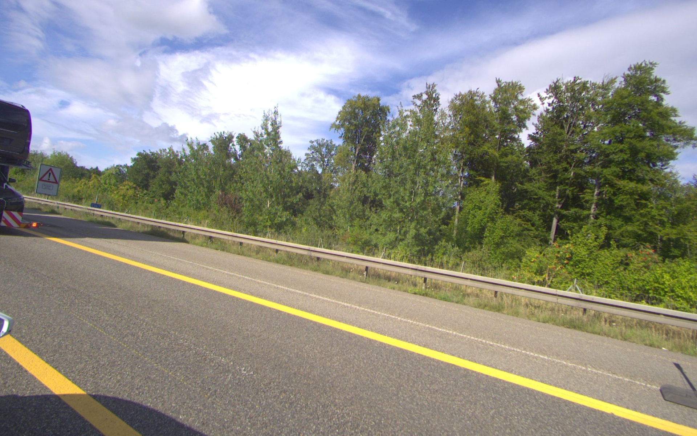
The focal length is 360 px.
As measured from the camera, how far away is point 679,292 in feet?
44.9

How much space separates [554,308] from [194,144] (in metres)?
36.9

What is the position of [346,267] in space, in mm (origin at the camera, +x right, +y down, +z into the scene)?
(-126, 1295, 12127)

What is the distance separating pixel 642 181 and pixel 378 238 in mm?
32821

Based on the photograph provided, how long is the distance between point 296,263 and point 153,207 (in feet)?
86.9

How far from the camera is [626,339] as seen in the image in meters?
7.54

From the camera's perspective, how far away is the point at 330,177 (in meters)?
66.3

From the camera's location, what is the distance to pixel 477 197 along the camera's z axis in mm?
31041

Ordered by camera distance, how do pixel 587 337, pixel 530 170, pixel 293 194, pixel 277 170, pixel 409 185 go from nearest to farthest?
1. pixel 587 337
2. pixel 409 185
3. pixel 277 170
4. pixel 293 194
5. pixel 530 170

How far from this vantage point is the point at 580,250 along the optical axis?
638 inches

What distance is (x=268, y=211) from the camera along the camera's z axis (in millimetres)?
28355

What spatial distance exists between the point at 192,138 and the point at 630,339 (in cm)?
3831

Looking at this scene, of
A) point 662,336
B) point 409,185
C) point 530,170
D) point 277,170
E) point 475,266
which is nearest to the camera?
point 662,336

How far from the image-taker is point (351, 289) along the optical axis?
9.19 m

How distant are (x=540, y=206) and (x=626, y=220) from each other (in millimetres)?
13546

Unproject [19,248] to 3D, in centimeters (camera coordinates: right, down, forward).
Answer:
(-790, 47, 857)

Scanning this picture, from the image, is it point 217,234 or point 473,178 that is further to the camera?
point 473,178

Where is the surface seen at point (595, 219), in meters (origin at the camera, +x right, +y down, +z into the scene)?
(28.28, -0.88, 41.19)

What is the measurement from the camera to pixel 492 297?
9498mm

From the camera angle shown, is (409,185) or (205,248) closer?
(205,248)

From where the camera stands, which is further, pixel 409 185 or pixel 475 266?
pixel 409 185

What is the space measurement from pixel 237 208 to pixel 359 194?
30.1 feet

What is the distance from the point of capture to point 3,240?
31.1 feet
